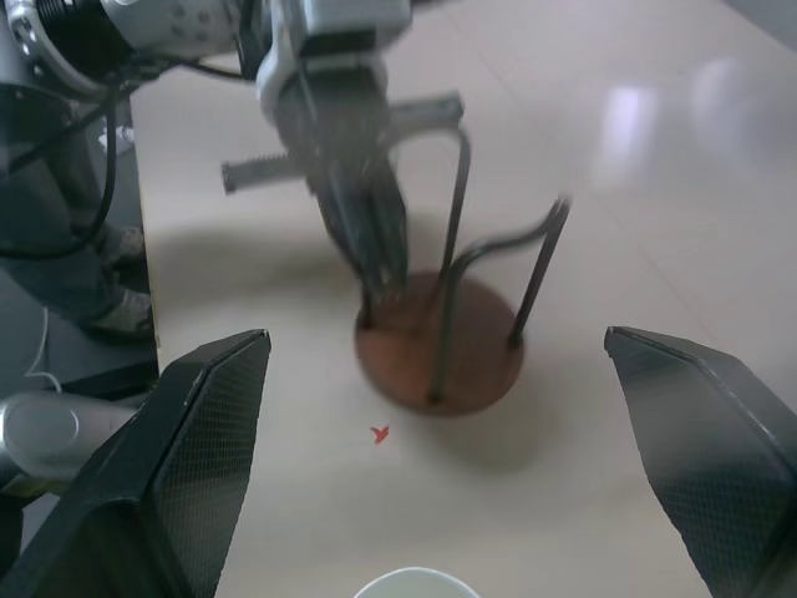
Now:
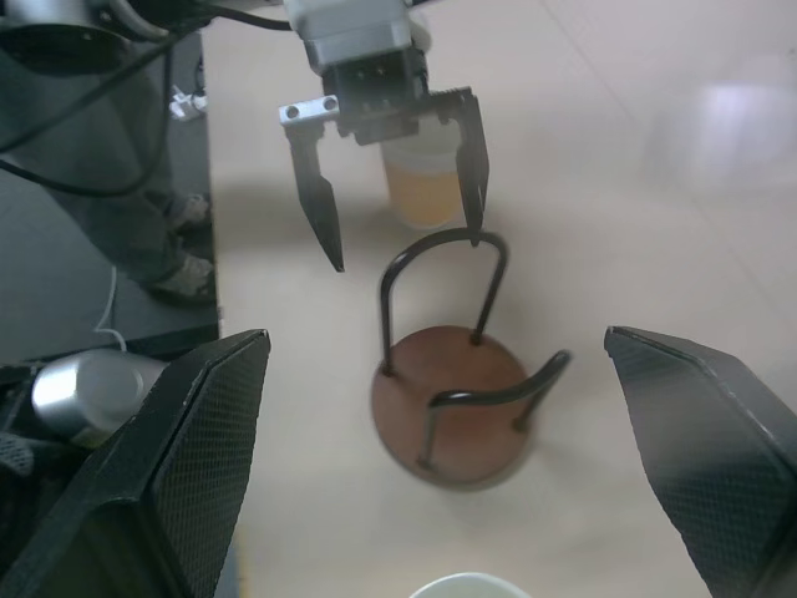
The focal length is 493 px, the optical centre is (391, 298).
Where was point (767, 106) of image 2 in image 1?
[661, 123]
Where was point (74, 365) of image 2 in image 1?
[3, 410]
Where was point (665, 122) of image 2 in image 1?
[575, 140]
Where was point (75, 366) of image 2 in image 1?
[3, 411]
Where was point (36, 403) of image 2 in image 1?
out of view
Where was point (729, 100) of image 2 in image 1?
[629, 118]
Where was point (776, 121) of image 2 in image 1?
[669, 136]
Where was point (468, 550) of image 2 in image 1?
[417, 554]
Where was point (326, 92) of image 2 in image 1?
moved
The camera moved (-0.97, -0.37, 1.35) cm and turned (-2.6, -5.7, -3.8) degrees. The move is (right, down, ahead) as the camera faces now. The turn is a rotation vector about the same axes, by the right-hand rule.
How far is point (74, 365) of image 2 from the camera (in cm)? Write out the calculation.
Match in image 1: (3, 410)
Lens distortion: small
With the camera's turn undone = (3, 410) rotated by (2.6, 5.7, 3.8) degrees = (74, 358)
Shift in y = 358 - 365 = -7 px, too small to triangulate
Depth: about 38.2 cm
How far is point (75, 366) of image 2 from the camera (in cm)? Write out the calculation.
Match in image 1: (3, 411)
Lens distortion: small
With the camera's turn undone = (3, 411) rotated by (2.6, 5.7, 3.8) degrees = (74, 358)
Shift in y = 358 - 366 = -8 px, too small to triangulate
Depth: about 38.2 cm
